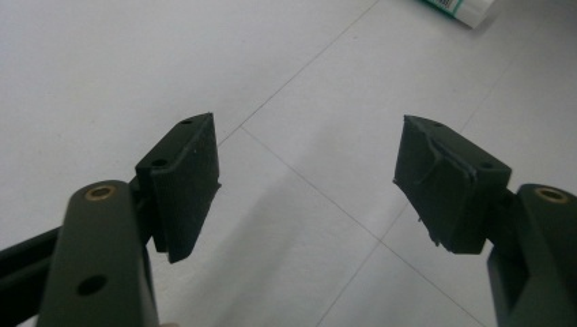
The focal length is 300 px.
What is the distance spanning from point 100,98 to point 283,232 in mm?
132

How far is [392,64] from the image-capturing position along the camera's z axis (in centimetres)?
17.8

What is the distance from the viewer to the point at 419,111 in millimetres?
164

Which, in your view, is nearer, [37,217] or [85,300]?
[85,300]

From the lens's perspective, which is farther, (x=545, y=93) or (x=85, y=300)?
(x=545, y=93)

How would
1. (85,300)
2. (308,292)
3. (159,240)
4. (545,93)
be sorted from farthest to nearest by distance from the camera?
(545,93), (308,292), (159,240), (85,300)

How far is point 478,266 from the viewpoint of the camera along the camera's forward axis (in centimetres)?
13.2

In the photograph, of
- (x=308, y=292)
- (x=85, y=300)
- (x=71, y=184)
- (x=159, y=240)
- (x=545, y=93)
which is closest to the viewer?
(x=85, y=300)

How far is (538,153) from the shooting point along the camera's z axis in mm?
155

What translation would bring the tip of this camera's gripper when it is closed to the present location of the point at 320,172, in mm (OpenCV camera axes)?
(12, 9, 43)

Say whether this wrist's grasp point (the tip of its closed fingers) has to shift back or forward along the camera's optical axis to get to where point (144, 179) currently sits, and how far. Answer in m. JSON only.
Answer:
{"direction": "back", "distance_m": 0.031}

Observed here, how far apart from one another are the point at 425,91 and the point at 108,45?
19.7 centimetres

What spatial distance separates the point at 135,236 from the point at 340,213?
3.91 inches

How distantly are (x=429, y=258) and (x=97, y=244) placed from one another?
0.130 metres

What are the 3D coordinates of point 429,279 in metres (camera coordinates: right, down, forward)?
(0.063, 0.052, 0.130)

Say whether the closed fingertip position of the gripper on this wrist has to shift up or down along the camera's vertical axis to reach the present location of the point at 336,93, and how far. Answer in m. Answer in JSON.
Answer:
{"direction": "up", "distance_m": 0.036}

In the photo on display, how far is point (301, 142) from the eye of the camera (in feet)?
0.518

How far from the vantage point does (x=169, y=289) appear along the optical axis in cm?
12.9

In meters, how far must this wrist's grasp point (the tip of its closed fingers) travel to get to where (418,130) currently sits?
0.040

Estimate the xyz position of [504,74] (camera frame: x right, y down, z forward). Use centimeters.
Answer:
(12.9, -5.3, 17.5)

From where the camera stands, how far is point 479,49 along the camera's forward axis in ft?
0.597

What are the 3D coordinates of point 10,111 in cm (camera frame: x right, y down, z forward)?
(-15.8, -3.0, 16.7)

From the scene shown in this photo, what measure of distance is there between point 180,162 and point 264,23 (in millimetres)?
146

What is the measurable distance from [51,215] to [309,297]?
5.10 inches

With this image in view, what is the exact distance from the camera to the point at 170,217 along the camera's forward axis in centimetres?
7.9

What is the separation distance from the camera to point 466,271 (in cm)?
13.2
